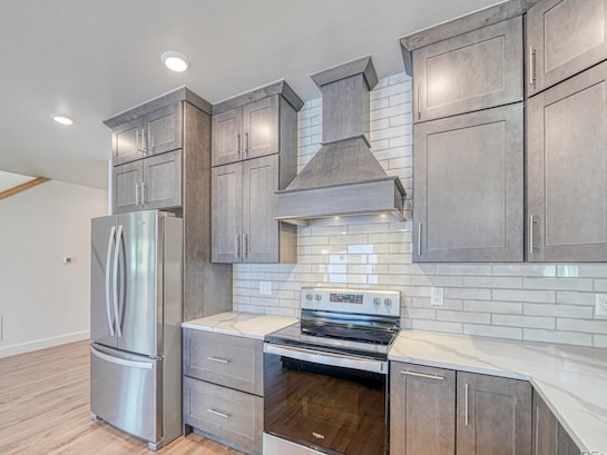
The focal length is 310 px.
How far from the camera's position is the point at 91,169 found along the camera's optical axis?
436cm

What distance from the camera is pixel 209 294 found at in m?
2.59

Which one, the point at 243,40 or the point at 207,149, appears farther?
the point at 207,149

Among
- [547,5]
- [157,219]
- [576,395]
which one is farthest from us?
[157,219]

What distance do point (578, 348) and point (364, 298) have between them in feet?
3.79

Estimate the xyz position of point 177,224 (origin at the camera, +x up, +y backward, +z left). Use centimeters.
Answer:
(3, -233, 96)

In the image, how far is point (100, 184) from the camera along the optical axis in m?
5.11

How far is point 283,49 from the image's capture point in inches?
76.4

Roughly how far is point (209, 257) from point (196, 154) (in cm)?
86

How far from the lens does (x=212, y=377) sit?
7.30 ft

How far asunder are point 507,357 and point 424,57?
5.54ft

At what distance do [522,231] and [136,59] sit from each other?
2445 mm

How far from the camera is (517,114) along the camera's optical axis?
62.8 inches

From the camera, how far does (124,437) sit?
7.66 ft

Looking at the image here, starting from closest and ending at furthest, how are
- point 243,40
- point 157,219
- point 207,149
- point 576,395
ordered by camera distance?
point 576,395
point 243,40
point 157,219
point 207,149

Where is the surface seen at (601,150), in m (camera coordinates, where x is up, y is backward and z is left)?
(0.31, -1.30, -1.21)

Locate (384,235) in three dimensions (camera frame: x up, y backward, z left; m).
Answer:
(-0.06, -2.24, -0.58)

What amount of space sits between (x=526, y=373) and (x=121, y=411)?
2645 mm

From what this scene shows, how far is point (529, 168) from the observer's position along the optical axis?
1541 mm

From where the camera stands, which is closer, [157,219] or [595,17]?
[595,17]

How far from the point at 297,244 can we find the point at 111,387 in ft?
6.05

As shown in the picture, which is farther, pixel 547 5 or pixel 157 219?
pixel 157 219

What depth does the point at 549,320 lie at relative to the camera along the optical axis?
180 centimetres
